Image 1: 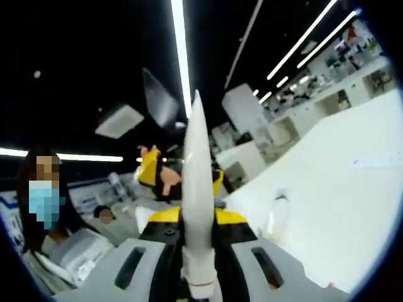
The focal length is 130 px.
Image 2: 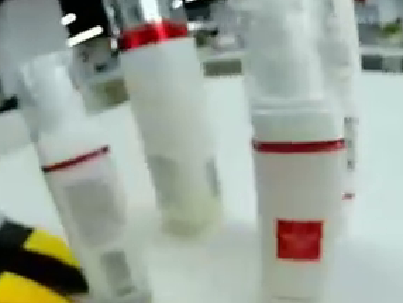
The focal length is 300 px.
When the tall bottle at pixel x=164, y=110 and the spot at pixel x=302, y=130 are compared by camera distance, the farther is the tall bottle at pixel x=164, y=110.
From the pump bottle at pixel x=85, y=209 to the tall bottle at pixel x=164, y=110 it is 8 centimeters.
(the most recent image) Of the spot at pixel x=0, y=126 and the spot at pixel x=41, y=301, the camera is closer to the spot at pixel x=41, y=301.
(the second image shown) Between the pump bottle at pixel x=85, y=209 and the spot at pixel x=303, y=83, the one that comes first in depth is the spot at pixel x=303, y=83.
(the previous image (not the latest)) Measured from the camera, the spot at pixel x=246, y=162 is 207 centimeters away.
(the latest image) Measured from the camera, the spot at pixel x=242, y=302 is 13 centimeters away.
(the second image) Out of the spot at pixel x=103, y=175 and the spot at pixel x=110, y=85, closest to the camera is the spot at pixel x=103, y=175.
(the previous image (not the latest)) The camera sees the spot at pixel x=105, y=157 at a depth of 369 centimeters.
